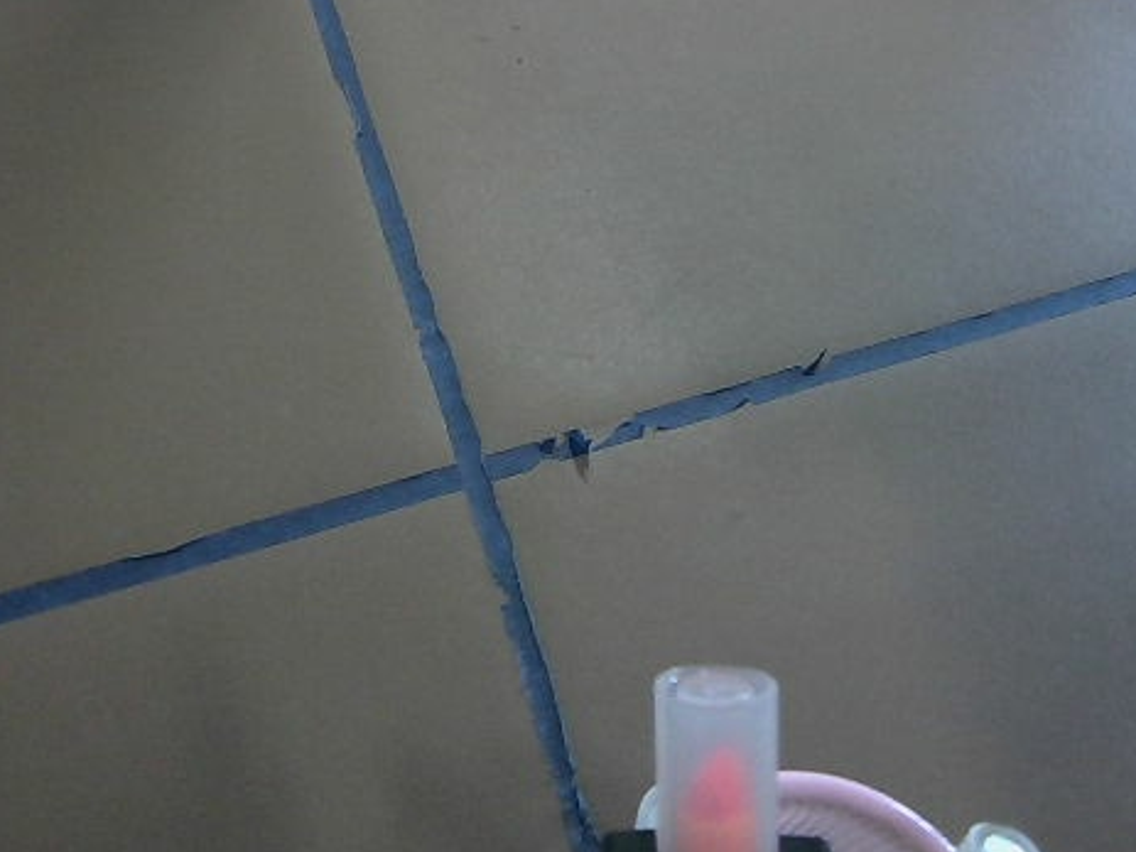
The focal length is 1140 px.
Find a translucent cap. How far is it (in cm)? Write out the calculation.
Position in the image: (717, 715)
Opposite edges: (656, 770), (776, 770)
Span in pixels = 776 - 656 = 120 px
Physical span ≈ 1.6 cm
Depth = focal length * physical span / span in pixels = 1140 * 1.6 / 120 = 15.2 cm
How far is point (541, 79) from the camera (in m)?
0.501
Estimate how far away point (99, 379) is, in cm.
39.6
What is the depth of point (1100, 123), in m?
0.517
